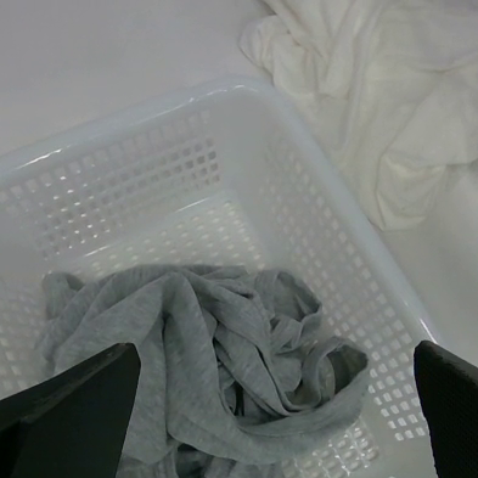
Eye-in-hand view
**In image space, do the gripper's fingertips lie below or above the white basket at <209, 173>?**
below

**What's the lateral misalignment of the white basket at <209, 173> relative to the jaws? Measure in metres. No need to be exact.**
left by 0.05 metres

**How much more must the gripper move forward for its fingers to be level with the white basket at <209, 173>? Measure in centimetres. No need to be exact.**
around 26 centimetres

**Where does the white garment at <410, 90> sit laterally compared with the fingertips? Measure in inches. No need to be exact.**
right by 5 inches

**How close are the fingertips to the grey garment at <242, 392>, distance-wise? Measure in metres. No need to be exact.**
around 0.17 metres

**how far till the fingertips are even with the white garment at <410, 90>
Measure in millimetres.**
around 343 millimetres

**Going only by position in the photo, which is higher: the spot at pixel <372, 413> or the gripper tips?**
the gripper tips

